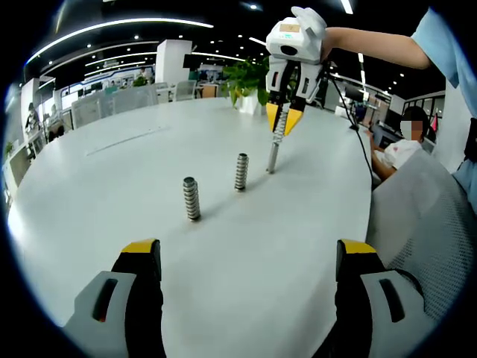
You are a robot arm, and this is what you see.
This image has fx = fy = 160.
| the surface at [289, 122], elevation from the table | 10 cm |
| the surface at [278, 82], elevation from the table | 16 cm |
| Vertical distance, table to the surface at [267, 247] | 0 cm |
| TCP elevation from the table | 4 cm |
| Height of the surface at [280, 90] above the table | 15 cm |
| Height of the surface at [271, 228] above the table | 0 cm |
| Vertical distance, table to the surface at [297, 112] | 12 cm |
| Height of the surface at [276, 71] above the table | 18 cm |
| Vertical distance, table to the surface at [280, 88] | 15 cm |
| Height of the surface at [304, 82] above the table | 17 cm |
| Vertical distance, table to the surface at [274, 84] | 15 cm |
